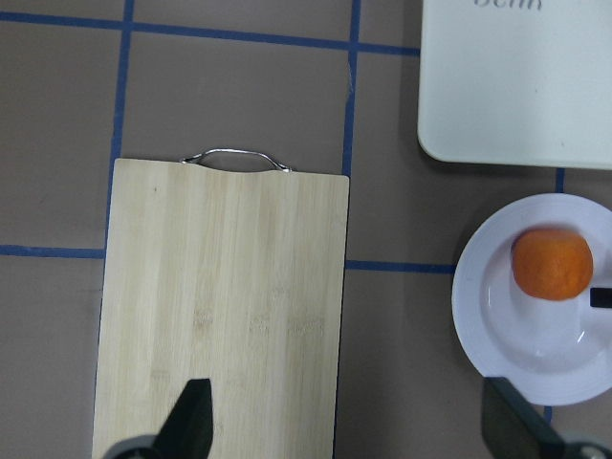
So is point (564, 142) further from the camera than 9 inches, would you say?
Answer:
Yes.
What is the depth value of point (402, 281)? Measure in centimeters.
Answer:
47.6 centimeters.
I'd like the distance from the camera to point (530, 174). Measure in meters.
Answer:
0.485 meters.
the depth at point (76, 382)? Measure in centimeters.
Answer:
45.0 centimeters.
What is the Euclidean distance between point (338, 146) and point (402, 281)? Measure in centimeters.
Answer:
16.0 centimeters.
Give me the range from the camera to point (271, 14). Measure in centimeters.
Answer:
46.1 centimeters.
